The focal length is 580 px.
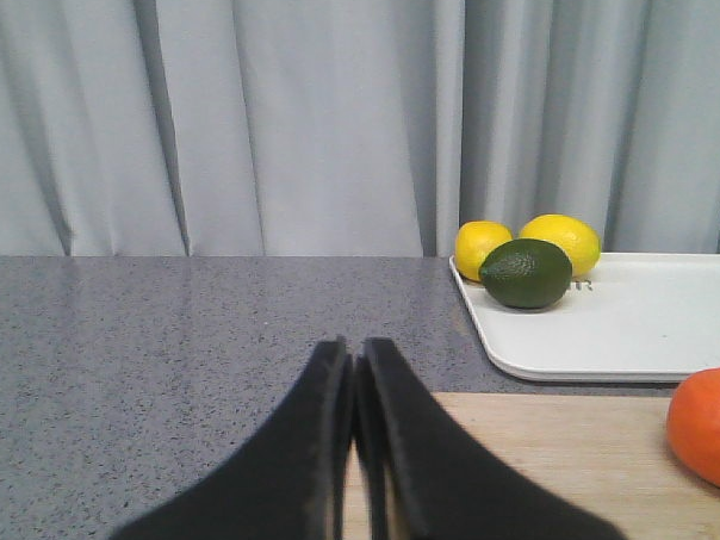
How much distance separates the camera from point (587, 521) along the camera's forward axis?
62 mm

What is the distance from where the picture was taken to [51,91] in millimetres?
623

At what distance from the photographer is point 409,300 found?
0.580 meters

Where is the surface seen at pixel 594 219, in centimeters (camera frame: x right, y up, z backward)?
(28.0, 6.0, -70.3)

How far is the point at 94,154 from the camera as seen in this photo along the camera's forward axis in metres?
0.651

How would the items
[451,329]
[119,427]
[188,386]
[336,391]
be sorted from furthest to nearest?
[451,329] → [188,386] → [119,427] → [336,391]

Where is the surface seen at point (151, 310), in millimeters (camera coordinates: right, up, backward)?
(-197, -38, -555)

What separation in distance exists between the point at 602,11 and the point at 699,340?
364 mm

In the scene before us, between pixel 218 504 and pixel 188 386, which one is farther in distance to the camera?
pixel 188 386

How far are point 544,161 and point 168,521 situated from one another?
72.0 cm

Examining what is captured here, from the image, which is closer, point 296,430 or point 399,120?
point 296,430

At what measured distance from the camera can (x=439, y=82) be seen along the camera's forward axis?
0.636m

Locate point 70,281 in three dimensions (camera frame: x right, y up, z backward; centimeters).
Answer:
(-30.5, -1.2, -62.0)

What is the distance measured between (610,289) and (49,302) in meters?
0.560

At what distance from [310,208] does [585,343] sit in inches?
13.42

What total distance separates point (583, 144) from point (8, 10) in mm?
644

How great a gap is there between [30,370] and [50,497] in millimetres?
158

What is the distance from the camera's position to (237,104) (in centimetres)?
63.3

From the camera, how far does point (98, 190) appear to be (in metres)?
0.666

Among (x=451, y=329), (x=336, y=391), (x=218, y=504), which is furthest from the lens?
(x=451, y=329)

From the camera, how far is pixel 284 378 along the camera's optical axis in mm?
444

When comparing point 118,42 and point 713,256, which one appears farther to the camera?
point 713,256

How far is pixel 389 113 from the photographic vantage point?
2.128 ft
